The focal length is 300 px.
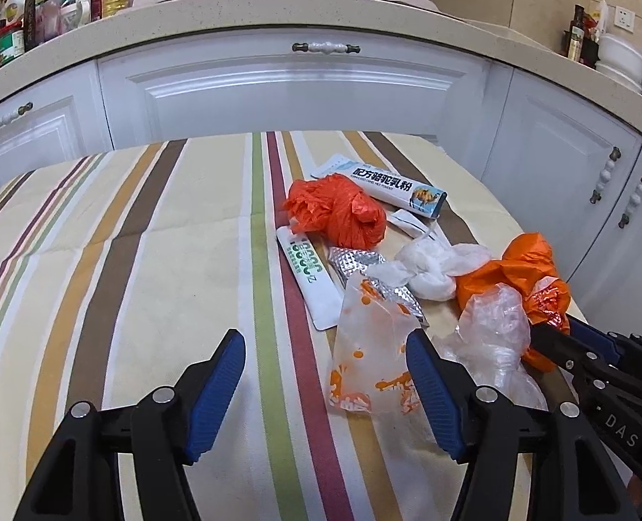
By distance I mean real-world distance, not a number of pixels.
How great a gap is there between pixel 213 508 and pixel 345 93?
1.954ft

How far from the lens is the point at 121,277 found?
0.19m

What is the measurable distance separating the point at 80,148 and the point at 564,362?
2.199ft

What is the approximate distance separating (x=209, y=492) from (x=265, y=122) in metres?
0.54

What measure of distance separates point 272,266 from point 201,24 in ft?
1.34

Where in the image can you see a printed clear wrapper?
[370,349]

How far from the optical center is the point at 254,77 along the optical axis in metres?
0.44

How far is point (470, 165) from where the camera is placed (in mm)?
704

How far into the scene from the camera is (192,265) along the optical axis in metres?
0.21

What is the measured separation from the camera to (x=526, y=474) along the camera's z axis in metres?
0.10

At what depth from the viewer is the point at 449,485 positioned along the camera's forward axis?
109 millimetres

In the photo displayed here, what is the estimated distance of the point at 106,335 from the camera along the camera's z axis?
158mm

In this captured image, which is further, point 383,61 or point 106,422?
point 383,61

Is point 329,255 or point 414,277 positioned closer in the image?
point 414,277

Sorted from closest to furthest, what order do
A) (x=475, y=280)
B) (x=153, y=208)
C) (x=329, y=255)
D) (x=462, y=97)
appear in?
1. (x=475, y=280)
2. (x=329, y=255)
3. (x=153, y=208)
4. (x=462, y=97)

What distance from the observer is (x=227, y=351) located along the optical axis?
10.4 cm

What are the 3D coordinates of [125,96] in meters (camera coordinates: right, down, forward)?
(-0.329, -0.273, 0.379)

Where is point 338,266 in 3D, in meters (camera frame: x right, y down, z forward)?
(0.012, 0.004, 0.204)
